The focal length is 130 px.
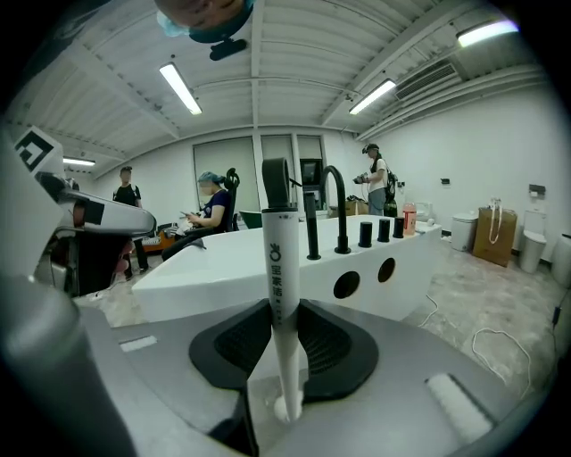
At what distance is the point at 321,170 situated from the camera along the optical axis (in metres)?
3.42

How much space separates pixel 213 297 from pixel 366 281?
1.518 ft

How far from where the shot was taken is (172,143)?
7.854ft

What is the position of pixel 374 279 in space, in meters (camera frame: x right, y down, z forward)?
(0.312, 0.177, 0.415)

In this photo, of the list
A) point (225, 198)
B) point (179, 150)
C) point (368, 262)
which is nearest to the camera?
point (368, 262)

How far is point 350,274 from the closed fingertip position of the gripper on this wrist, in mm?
359

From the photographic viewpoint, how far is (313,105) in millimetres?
2255

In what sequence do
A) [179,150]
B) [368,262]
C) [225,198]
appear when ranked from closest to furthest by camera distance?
1. [368,262]
2. [225,198]
3. [179,150]

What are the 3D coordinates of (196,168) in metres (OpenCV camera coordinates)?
(-2.186, -1.504, 2.769)

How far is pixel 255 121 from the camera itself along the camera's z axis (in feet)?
8.01

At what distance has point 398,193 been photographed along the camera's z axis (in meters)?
2.64

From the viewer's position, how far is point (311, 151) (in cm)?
324.7

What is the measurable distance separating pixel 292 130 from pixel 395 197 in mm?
3062

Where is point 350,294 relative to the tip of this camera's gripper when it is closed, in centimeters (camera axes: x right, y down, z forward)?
(22.0, 16.2, 29.6)

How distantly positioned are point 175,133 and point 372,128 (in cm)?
453.9

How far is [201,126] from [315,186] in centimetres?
318.8

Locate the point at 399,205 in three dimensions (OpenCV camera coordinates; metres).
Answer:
(2.723, -0.586, 2.681)

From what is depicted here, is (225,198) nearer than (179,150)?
Yes

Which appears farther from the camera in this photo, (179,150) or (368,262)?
(179,150)

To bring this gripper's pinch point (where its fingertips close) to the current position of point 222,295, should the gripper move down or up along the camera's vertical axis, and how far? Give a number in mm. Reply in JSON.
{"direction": "down", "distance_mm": 103}

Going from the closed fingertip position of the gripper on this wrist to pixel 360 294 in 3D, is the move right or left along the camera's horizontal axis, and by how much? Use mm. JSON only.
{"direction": "right", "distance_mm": 268}

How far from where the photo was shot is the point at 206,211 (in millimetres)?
1144

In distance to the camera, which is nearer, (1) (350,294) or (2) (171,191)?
(1) (350,294)

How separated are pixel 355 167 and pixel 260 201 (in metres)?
2.77

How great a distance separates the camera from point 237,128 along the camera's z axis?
2679 millimetres

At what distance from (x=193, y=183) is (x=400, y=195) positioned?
493.7cm

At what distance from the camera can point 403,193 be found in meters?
2.51
